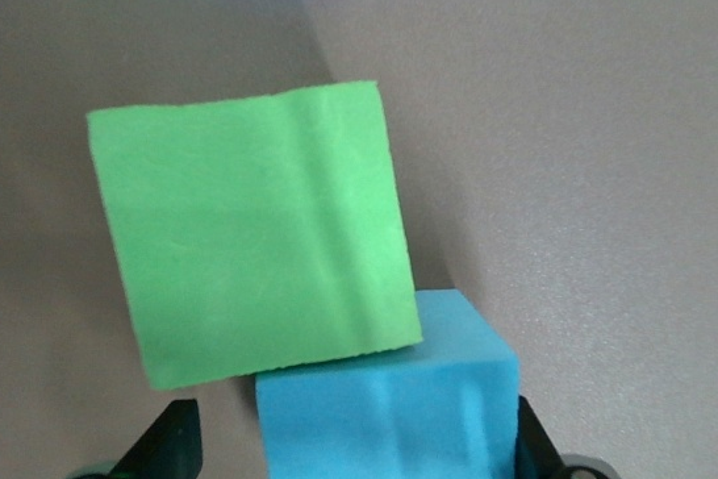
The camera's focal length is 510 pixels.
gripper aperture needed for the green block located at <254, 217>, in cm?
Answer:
Close to 5.9 cm.
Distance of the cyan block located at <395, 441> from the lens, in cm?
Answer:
Roughly 11.8 cm.
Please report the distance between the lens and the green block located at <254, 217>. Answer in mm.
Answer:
106 mm from the camera.
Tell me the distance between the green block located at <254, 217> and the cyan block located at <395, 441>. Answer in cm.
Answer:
Approximately 6.1 cm.
